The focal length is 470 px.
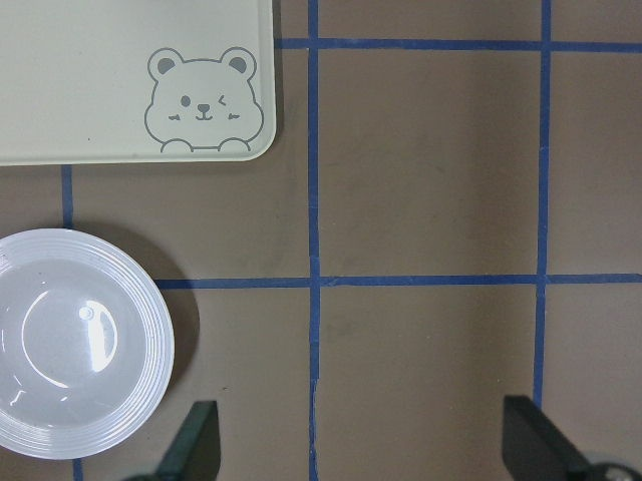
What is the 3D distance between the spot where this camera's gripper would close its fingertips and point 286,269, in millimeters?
322

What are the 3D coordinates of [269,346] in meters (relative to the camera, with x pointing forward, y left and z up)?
(0.482, 0.056, -0.109)

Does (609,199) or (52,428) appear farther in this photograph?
(609,199)

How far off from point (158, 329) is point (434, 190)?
1.001ft

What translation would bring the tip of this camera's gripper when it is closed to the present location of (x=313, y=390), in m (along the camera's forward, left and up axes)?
(0.328, 0.022, -0.099)

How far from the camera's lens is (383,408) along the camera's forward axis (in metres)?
0.493

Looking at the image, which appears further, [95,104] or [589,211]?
[589,211]

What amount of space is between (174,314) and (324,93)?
27.0cm

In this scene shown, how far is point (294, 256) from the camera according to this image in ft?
1.564

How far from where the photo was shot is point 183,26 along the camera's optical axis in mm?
452

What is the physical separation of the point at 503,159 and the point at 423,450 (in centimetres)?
31.8

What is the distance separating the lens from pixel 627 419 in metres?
0.506

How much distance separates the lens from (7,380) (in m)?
0.455

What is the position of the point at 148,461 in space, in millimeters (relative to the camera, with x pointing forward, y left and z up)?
(484, 181, -230)

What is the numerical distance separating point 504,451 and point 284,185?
1.179 ft

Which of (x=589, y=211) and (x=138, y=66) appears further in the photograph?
(x=589, y=211)

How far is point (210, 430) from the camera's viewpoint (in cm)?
13.6

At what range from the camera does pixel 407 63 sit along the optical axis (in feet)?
1.535

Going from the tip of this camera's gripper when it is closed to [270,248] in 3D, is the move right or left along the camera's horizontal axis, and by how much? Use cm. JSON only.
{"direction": "left", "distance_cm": 6.5}

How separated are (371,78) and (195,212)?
0.222m

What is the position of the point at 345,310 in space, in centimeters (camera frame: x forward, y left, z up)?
(48.3, -2.3, -7.2)

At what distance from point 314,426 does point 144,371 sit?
0.596ft

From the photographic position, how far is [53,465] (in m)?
0.480

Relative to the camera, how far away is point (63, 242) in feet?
1.425

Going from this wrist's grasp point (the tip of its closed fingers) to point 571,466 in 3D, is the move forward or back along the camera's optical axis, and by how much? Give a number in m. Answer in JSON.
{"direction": "back", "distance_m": 0.050}
